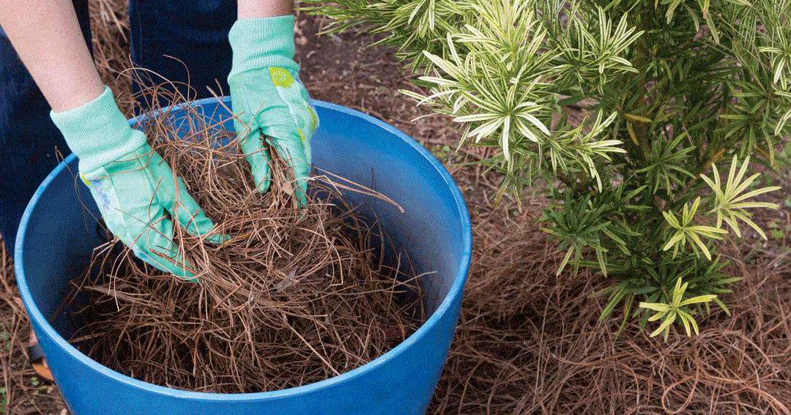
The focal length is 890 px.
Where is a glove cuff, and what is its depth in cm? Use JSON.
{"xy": [97, 132], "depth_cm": 85.7}
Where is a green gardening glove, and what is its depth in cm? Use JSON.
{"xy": [131, 183], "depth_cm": 88.7}
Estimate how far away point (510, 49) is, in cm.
73.2
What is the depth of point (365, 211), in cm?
109.3
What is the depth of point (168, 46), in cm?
131.9
